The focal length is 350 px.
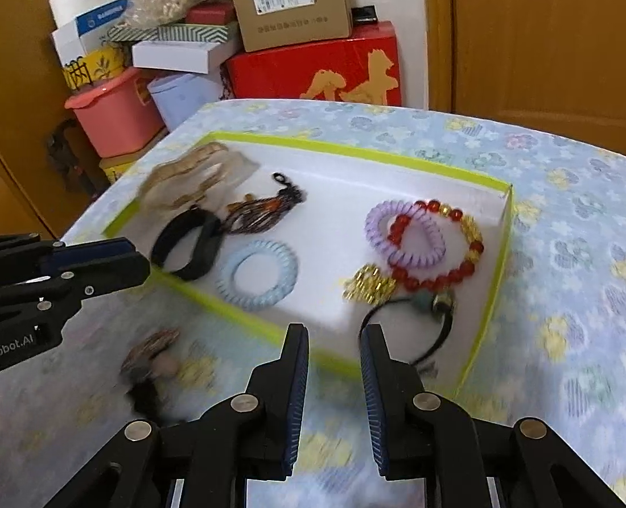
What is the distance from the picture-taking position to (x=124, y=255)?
0.164 m

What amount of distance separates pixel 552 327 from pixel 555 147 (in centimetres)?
20.0

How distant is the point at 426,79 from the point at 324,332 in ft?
2.887

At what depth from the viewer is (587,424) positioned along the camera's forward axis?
4.84 inches

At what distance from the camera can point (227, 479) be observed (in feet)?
0.179

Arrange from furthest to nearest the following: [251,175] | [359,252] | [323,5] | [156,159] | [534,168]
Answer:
[323,5]
[156,159]
[251,175]
[534,168]
[359,252]

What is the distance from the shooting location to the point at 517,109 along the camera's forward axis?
2.629ft

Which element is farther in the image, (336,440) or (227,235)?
(227,235)

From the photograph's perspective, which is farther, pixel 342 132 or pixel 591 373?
pixel 342 132

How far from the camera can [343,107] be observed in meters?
0.370

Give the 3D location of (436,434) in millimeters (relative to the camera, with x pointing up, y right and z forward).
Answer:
(-39, 26, 64)

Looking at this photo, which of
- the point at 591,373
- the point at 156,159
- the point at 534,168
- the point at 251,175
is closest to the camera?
the point at 591,373

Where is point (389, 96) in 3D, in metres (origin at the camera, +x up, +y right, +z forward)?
(0.368, 0.176, 0.747)

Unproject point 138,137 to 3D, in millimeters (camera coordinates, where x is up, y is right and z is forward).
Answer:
(298, -456, 793)

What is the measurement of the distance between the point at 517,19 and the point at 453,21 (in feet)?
0.554

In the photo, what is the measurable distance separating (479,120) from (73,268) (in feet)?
1.177

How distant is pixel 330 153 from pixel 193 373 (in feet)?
0.621

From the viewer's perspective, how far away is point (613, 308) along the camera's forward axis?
0.518 feet

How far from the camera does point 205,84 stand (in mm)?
697

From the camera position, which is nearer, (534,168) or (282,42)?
(534,168)

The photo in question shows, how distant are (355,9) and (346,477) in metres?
0.914

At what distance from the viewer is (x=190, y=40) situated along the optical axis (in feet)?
2.060

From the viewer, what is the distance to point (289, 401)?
82mm
